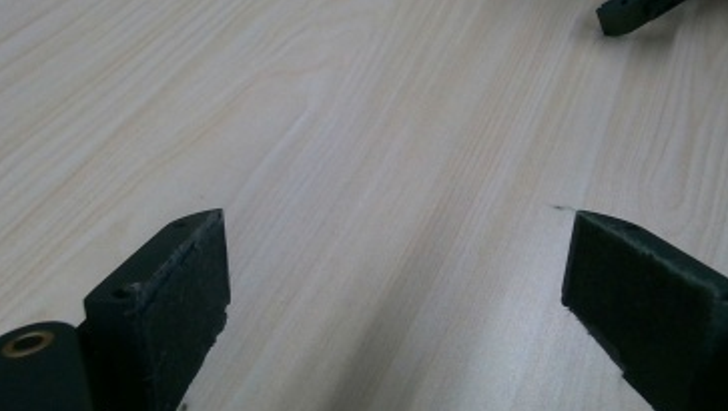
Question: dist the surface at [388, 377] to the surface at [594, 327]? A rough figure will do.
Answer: 8cm

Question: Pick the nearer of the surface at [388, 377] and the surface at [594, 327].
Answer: the surface at [594, 327]

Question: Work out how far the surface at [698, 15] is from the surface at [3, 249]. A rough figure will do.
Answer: 36cm

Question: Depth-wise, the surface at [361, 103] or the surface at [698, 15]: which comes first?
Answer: the surface at [361, 103]

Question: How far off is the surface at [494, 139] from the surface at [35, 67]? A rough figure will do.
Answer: 21cm

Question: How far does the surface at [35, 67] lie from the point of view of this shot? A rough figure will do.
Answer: 19cm

